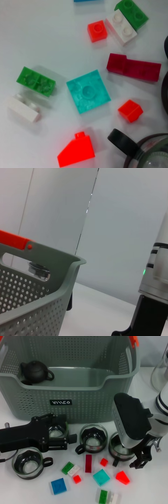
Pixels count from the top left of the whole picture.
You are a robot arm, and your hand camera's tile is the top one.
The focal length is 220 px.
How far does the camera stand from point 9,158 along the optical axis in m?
0.191

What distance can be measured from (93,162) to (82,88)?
0.066 meters

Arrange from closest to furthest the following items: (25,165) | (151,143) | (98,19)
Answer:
(151,143) → (25,165) → (98,19)

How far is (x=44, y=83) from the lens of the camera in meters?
0.197

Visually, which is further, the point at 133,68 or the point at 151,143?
the point at 133,68

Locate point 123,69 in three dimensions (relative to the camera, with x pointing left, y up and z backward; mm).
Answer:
(-36, 13, -201)

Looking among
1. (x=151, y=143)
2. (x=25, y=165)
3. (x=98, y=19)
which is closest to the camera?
(x=151, y=143)

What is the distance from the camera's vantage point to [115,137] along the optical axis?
6.95 inches

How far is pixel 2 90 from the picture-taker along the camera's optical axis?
7.94 inches

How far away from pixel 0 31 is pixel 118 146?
15.1 cm

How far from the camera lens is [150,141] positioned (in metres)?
0.173

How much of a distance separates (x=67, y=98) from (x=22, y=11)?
0.097m

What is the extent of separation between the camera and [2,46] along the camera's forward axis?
209 millimetres

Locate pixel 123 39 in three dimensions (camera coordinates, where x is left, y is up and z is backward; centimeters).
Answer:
(-3.8, 4.4, -21.3)

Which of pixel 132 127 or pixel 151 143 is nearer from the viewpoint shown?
pixel 151 143

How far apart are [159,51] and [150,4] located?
5.0 centimetres

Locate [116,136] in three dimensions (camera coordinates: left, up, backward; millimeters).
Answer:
(-26, -42, -176)

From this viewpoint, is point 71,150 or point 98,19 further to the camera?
point 98,19

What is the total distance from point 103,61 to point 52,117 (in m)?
0.072

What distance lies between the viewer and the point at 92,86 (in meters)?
0.198

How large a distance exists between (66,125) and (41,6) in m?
0.119

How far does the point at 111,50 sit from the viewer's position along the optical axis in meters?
0.215

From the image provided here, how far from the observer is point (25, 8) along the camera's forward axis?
8.58 inches
